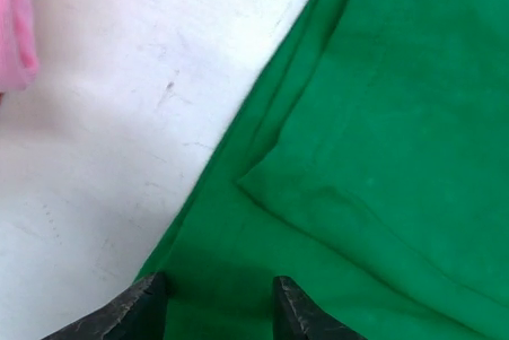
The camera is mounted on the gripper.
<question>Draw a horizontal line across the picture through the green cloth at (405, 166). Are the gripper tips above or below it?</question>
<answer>Below</answer>
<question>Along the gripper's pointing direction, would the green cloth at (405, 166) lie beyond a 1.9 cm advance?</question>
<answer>Yes</answer>
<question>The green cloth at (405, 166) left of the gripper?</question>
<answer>No</answer>
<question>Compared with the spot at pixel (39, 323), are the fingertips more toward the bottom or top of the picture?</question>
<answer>Top</answer>
